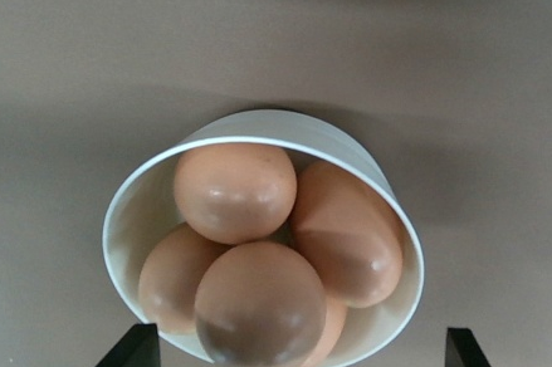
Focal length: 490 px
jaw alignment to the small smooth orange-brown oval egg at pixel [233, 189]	Left: 24 millimetres and up: 50 millimetres.
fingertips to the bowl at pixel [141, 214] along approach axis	36 millimetres.
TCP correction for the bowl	Left: 68 millimetres and up: 34 millimetres.
